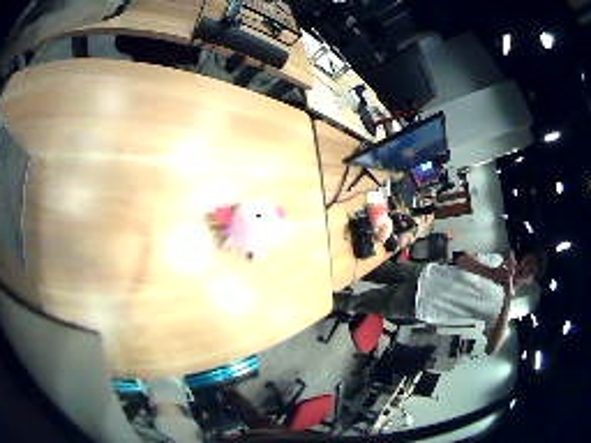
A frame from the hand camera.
### Is the spot at pixel x=185, y=317 more in the foreground than the spot at pixel x=400, y=257?
Yes

### I'd like the distance from the camera to the spot at pixel x=388, y=294.
The spot at pixel x=388, y=294 sits about 104 centimetres away.

### Distance of the spot at pixel x=176, y=86 from the lens?
29 centimetres from the camera.

### Distance of the spot at pixel x=169, y=289 from the lens?
Roughly 29 centimetres from the viewpoint.

### Given the spot at pixel x=377, y=236 and the spot at pixel x=232, y=185, return the one closer to the camera.
Looks like the spot at pixel x=232, y=185.

### What is the Euclidean distance between the spot at pixel x=377, y=236 and the spot at pixel x=169, y=289?
approx 95 centimetres

